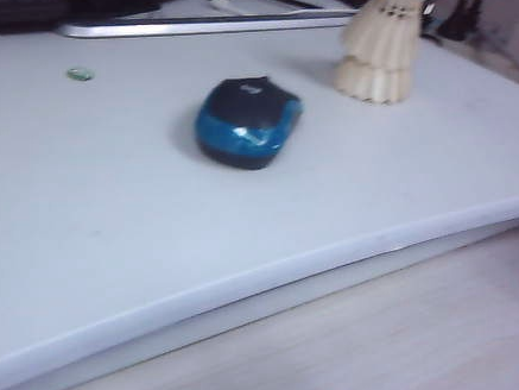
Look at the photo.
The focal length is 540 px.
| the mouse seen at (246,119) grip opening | 5.2 cm |
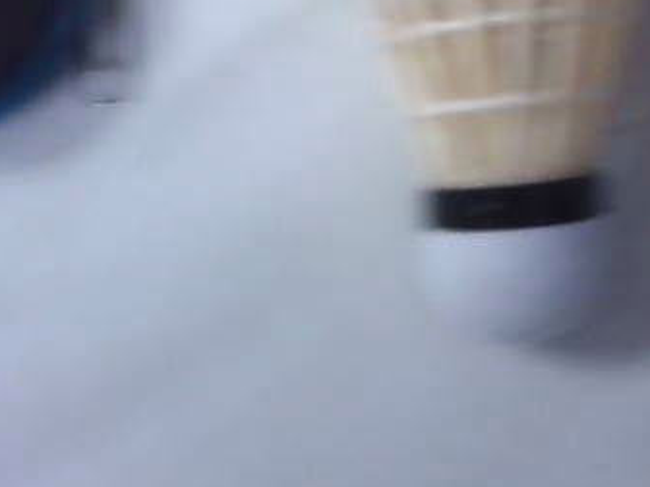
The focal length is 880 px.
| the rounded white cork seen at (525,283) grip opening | 2.5 cm |
